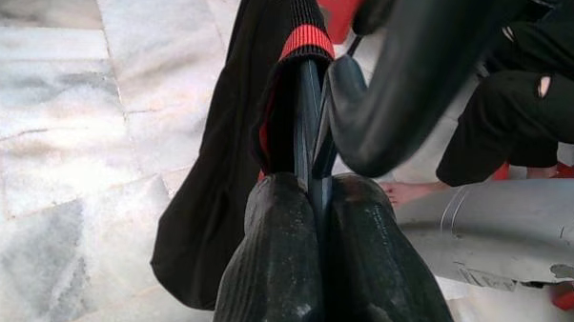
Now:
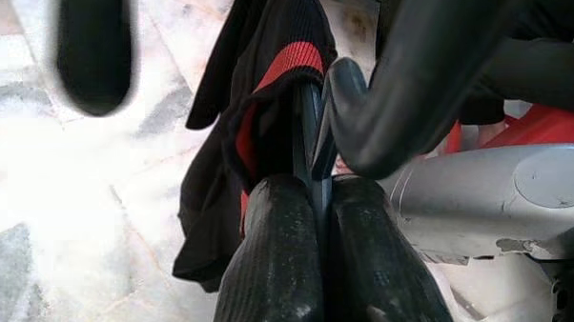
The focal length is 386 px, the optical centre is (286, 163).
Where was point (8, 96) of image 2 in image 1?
[81, 83]
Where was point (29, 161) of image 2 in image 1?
[91, 144]
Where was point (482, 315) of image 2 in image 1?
out of view
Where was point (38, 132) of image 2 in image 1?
[103, 119]
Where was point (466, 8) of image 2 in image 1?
on the gripper
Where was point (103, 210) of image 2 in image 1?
[151, 198]
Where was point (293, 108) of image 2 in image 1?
on the gripper
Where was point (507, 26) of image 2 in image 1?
on the gripper
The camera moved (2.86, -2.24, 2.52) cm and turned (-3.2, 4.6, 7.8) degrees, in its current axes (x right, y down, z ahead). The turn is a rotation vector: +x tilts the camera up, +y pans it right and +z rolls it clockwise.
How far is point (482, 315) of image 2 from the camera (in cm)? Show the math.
Match in image 1: out of view, so can't triangulate
Depth ≈ 90.6 cm
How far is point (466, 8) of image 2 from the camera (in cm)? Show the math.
Match in image 1: it moves with the camera, so can't triangulate
Depth ≈ 4.9 cm
